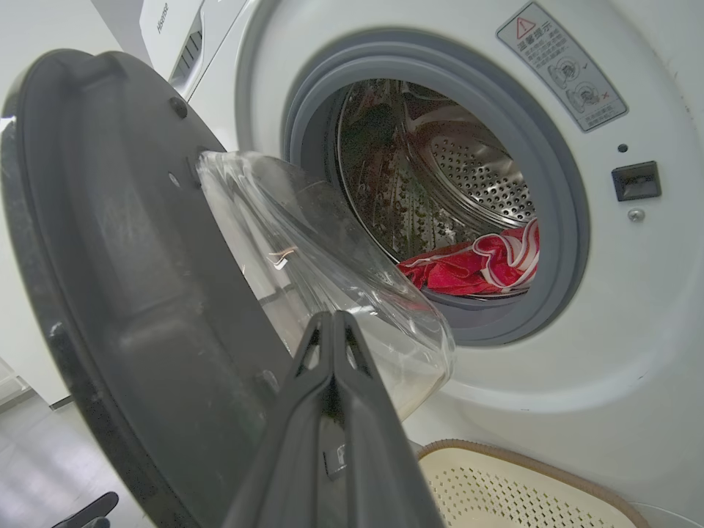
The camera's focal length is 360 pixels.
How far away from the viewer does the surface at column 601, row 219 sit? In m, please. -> Measured from the camera, the surface at column 601, row 219 is 0.244 metres away.
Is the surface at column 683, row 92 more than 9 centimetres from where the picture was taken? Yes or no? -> yes
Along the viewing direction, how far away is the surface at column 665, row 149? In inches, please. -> Along the camera's viewing axis, the surface at column 665, row 149 is 7.8 inches out.
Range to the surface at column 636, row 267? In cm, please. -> Measured from the camera, the surface at column 636, row 267 is 24.8 centimetres away.
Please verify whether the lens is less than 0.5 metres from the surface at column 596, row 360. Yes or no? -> yes
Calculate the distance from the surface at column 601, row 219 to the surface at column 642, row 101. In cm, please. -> Straight-line distance, the surface at column 601, row 219 to the surface at column 642, row 101: 7.7 centimetres.
